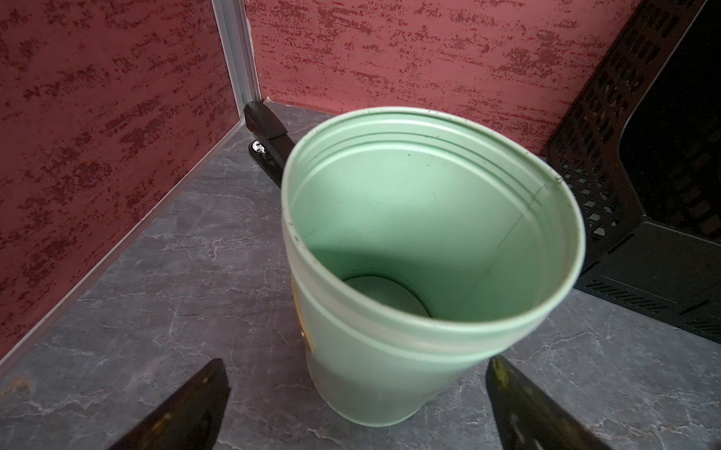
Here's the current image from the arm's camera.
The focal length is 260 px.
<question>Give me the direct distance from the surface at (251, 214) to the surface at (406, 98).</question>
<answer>about 30 cm</answer>
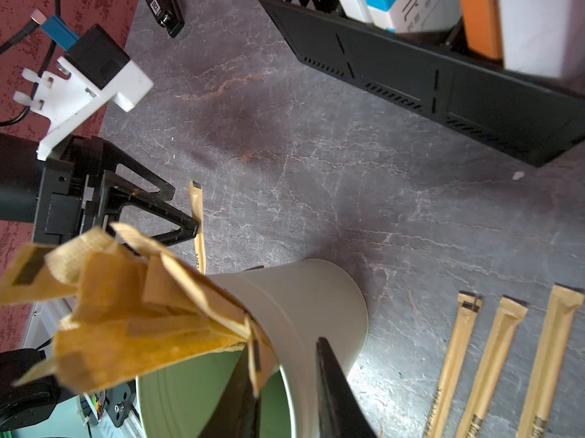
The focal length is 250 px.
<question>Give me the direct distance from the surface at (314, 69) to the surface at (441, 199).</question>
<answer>about 19 cm</answer>
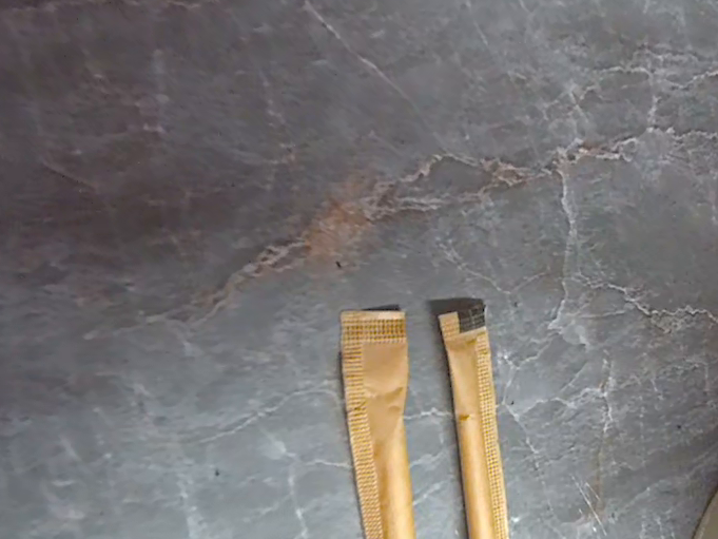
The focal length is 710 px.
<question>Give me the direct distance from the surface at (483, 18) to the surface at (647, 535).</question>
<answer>about 14 cm</answer>
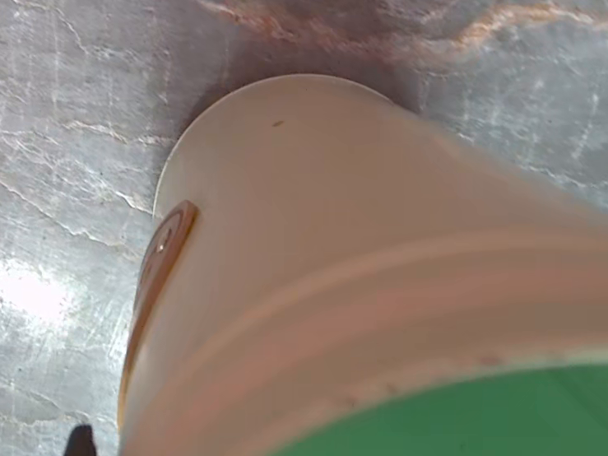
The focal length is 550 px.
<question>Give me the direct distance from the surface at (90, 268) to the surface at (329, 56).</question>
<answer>about 12 cm</answer>
